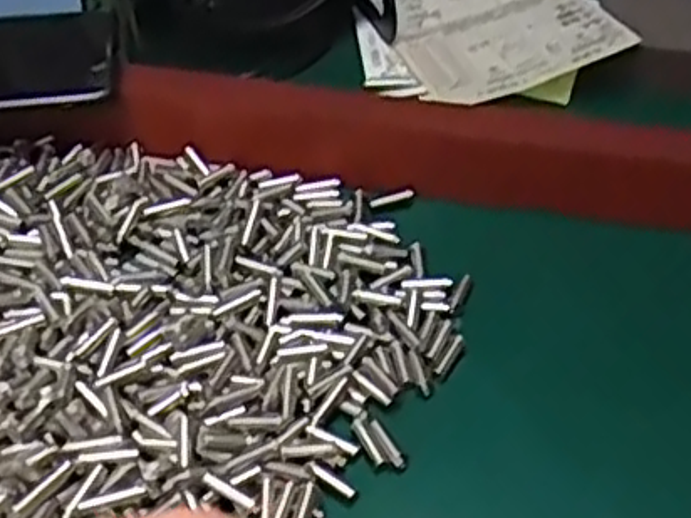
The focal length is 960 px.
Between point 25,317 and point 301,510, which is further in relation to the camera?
point 25,317

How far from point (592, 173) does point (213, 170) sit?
17.0cm

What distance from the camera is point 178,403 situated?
1.127 ft

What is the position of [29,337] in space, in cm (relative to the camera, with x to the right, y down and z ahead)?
(-11.8, 2.9, 36.1)

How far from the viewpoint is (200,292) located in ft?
1.27

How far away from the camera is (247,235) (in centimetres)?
40.3

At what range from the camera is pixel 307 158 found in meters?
0.46

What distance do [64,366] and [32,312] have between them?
0.04 m

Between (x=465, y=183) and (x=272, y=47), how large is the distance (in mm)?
178

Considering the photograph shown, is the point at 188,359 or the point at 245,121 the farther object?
the point at 245,121

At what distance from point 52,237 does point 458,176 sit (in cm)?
17.9

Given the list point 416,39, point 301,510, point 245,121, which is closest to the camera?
point 301,510

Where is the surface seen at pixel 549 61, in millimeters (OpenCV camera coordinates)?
(104, -101, 492)

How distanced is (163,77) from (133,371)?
168mm

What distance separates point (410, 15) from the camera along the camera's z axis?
0.56 m

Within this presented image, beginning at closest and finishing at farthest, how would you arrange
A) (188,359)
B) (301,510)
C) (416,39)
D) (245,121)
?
1. (301,510)
2. (188,359)
3. (245,121)
4. (416,39)

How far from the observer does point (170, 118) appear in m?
0.47

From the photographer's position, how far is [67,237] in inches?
16.22

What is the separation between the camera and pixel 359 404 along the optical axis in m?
0.35

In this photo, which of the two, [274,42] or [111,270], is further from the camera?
[274,42]

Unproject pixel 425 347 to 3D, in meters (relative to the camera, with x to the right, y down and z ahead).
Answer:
(0.031, 0.035, 0.372)

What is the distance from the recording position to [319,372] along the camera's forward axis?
360 mm

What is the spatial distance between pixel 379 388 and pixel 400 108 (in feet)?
0.46
